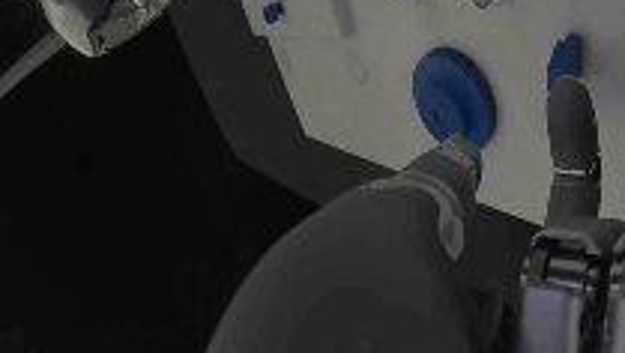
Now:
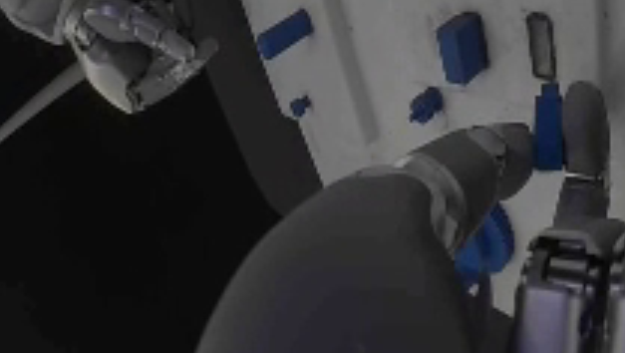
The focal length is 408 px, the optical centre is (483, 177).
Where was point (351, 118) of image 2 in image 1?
[325, 9]
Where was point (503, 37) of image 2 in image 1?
out of view
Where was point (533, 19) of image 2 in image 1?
out of view
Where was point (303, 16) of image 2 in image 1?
out of view
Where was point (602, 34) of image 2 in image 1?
out of view
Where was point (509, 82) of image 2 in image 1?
out of view
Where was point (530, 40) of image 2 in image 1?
out of view
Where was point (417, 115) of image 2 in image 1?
out of view
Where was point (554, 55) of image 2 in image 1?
out of view
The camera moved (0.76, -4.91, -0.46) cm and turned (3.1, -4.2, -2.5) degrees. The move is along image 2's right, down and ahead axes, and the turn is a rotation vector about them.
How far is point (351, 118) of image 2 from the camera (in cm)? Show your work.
Match in image 1: (325, 9)
Lens distortion: too large to triangulate
Estimated depth ≈ 27.5 cm
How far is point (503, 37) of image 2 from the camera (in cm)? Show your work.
Match in image 1: out of view, so can't triangulate
Estimated depth ≈ 16.5 cm
